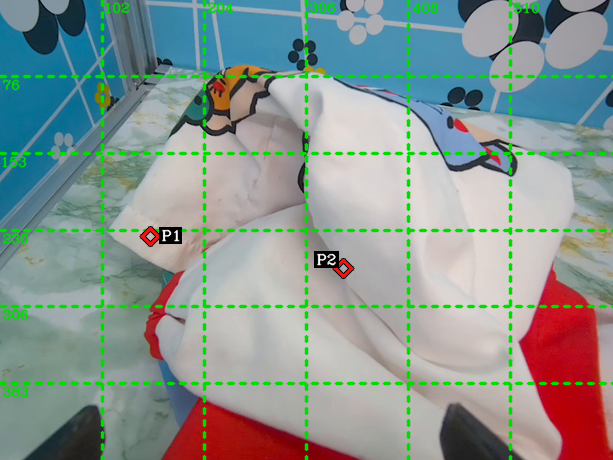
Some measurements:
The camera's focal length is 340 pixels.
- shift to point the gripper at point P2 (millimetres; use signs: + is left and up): -31, 12
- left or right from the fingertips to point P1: left
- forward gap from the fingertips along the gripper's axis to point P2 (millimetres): 54
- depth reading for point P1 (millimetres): 213
